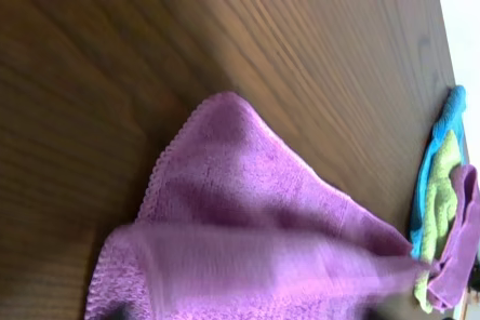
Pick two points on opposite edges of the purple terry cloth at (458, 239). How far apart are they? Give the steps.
Physical span ≈ 23.1 cm
Edges: (444, 309), (473, 166)
Span in the image = √((473 − 444)² + (309 − 166)²) = 146 px
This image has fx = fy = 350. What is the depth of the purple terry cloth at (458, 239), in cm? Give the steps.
Depth = focal length × physical span / span in the image = 350 × 23.1 / 146 = 55.4 cm
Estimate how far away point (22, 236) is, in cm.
10.6
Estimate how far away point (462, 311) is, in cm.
105.0
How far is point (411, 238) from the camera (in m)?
0.444
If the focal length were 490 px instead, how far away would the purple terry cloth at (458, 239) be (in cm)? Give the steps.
Depth = focal length × physical span / span in the image = 490 × 23.1 / 146 = 77.5 cm
